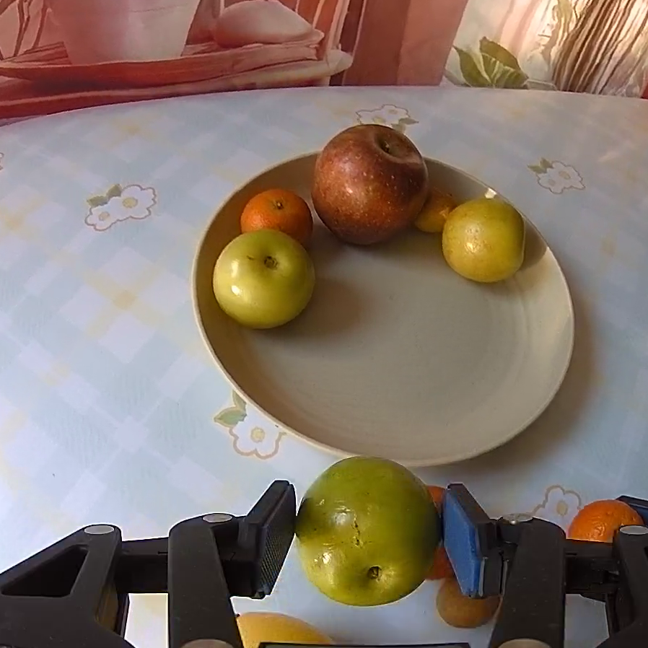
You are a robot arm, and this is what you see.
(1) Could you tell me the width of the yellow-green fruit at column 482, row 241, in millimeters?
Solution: about 44 mm
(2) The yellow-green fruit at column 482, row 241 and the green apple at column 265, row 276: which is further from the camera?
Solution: the yellow-green fruit
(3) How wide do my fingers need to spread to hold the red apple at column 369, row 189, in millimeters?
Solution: about 58 mm
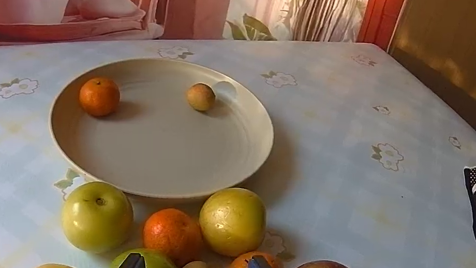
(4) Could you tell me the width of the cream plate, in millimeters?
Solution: about 192 mm
